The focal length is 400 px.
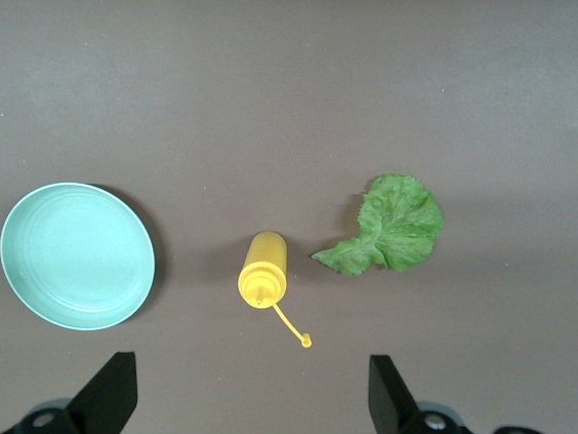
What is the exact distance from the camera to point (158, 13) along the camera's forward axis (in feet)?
1.508

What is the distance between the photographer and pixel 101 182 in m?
0.502

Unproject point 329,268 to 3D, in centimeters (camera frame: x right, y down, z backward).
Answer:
(5.3, 6.8, -52.7)

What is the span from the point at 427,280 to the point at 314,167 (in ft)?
0.704

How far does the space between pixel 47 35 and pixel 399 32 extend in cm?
41.7

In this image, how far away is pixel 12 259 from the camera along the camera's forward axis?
19.80 inches

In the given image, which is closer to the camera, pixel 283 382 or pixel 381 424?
pixel 381 424

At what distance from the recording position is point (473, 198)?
0.506 m

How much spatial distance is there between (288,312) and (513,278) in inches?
11.98

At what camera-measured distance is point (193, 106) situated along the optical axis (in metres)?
0.482

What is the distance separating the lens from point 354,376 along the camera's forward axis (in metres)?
0.562

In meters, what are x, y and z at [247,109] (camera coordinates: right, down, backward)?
(-0.051, -0.131, -0.482)

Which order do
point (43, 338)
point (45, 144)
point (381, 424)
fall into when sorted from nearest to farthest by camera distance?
1. point (381, 424)
2. point (45, 144)
3. point (43, 338)

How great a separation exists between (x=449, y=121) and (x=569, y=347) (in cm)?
36.0

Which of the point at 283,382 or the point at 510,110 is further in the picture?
the point at 283,382

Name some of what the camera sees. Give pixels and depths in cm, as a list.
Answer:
- green lettuce leaf (393, 229): 50.4 cm
- yellow squeeze bottle (264, 269): 38.1 cm
- mint-green plate (78, 255): 51.8 cm

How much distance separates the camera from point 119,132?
1.604 ft

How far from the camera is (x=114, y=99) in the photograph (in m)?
0.480
